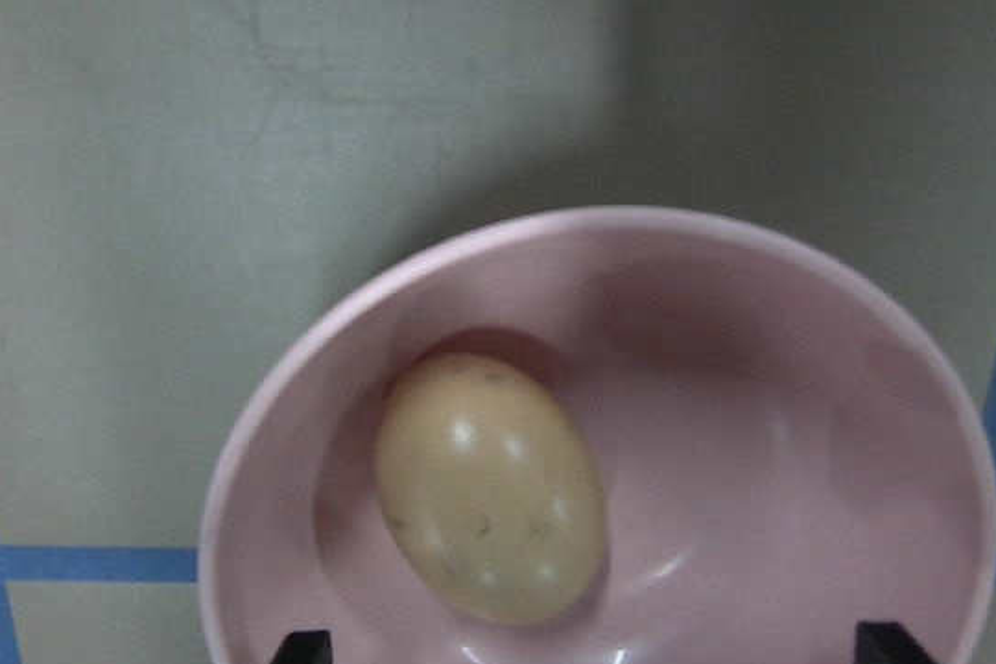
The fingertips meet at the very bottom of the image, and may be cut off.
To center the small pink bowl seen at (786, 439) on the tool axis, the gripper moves 4.3 centimetres right and 3.5 centimetres up.
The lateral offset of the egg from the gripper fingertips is 1.8 centimetres left.
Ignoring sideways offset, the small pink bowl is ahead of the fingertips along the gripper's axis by 2.1 centimetres.
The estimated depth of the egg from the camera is 15.8 centimetres.
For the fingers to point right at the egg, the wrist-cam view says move up.
